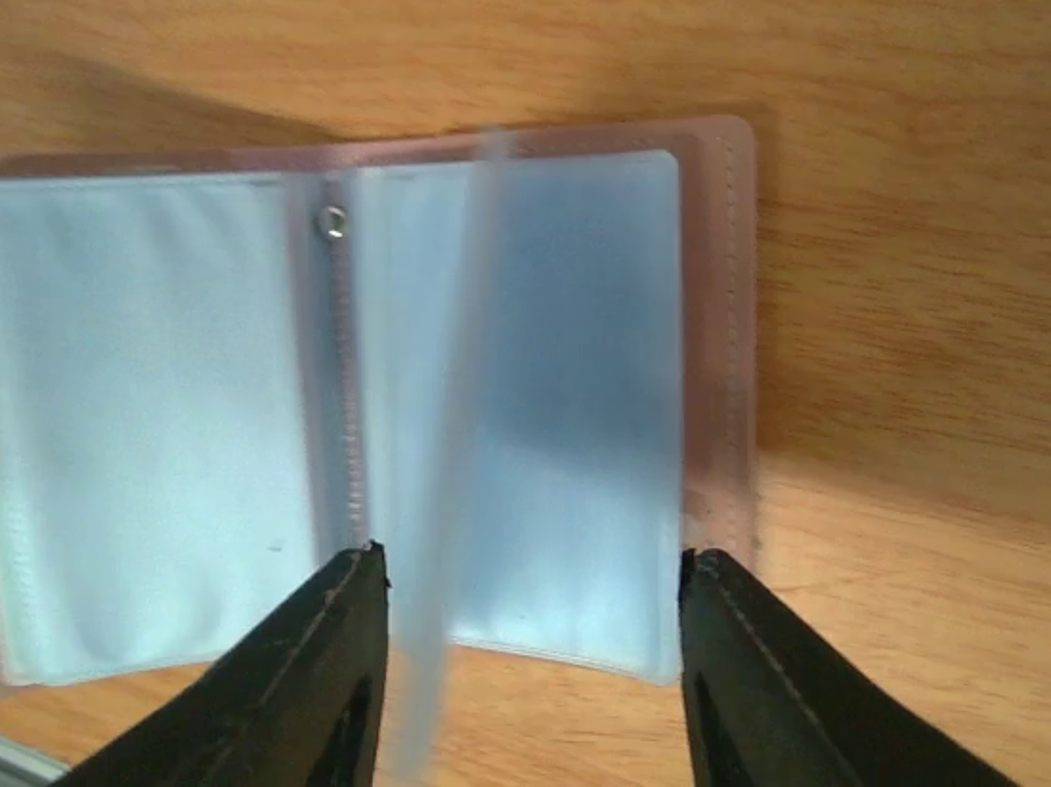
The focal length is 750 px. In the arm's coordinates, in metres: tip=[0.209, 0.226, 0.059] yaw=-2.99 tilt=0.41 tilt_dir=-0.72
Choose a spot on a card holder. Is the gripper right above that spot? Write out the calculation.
Card holder: pixel (195, 346)
Going straight down, the gripper lands at: (598, 476)
Error right in the image ≈ -0.069 m
Error up in the image ≈ 0.024 m
Image right, in the arm's axes = (cos(yaw), sin(yaw)) = (cos(-2.99), sin(-2.99)) = (-0.989, -0.151)
Image up, in the arm's axes = (-sin(yaw), cos(yaw)) = (0.151, -0.989)
Move = error right * image right + error up * image up = -0.069 * (-0.989, -0.151) + 0.024 * (0.151, -0.989) = (0.072, -0.013) m
Goal = tip + move = (0.209, 0.226) + (0.072, -0.013) = (0.281, 0.213) m
Length of the move = sqrt(0.072^2 + (-0.013)^2) = 0.073 m
Lined up (within 0.02 m)? 0.073 >= 0.02, so no
